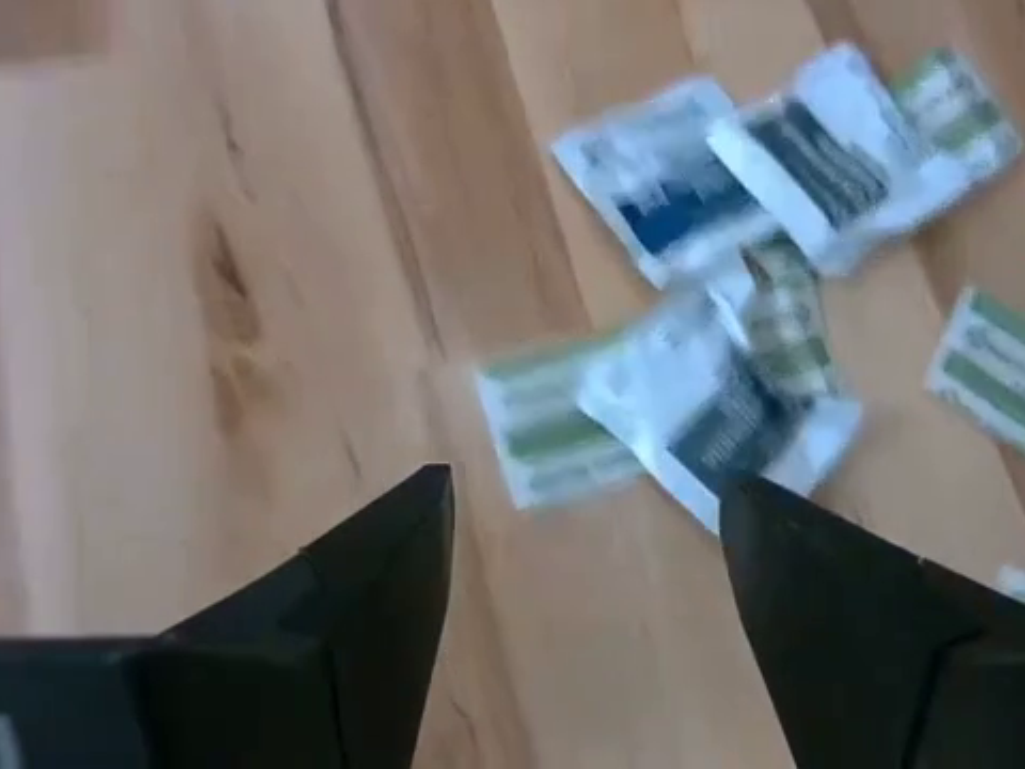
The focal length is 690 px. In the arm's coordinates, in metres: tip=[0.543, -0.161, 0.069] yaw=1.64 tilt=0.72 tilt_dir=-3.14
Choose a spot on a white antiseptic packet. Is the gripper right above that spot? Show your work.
White antiseptic packet: pixel (665, 193)
Going straight down, the gripper lands at: (573, 551)
Error right in the picture ≈ 0.022 m
Error up in the picture ≈ 0.086 m
Picture right, in the arm's axes = (cos(yaw), sin(yaw)) = (cos(1.64), sin(1.64)) = (-0.069, 0.998)
Picture up, in the arm's axes = (-sin(yaw), cos(yaw)) = (-0.998, -0.069)
Move = error right * picture right + error up * picture up = 0.022 * (-0.069, 0.998) + 0.086 * (-0.998, -0.069) = (-0.087, 0.016) m
Target = tip + move = (0.543, -0.161) + (-0.087, 0.016) = (0.456, -0.145) m
Distance to move = sqrt((-0.087)^2 + 0.016^2) = 0.088 m
Lined up (within 0.02 m)? 0.088 >= 0.02, so no
